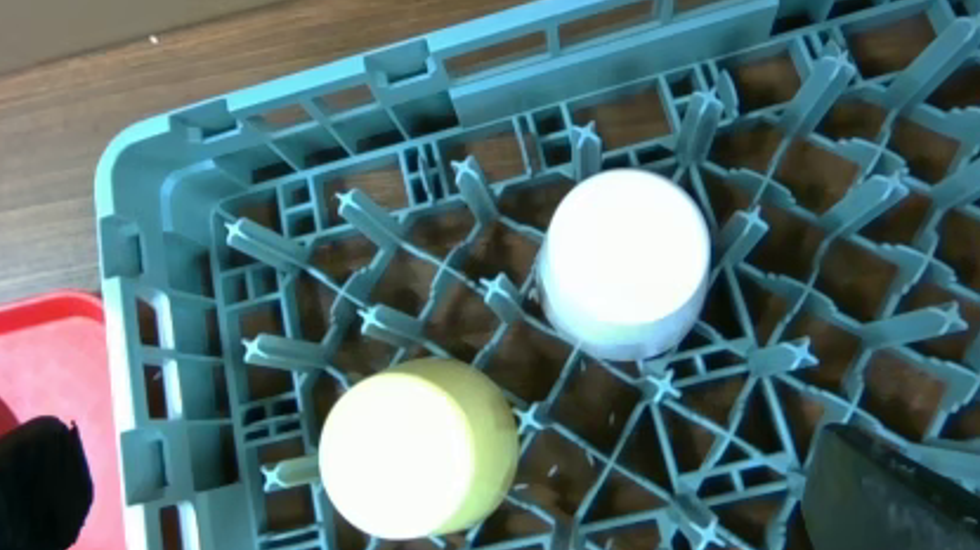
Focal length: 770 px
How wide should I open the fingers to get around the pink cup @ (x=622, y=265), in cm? Around 6.0cm.
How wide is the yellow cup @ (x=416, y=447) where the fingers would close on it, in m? Around 0.081m.
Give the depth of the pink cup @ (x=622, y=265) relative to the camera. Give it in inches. Around 10.8in.
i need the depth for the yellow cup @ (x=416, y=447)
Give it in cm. Around 27.0cm.
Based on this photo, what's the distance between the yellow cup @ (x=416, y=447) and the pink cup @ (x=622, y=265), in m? Around 0.097m.
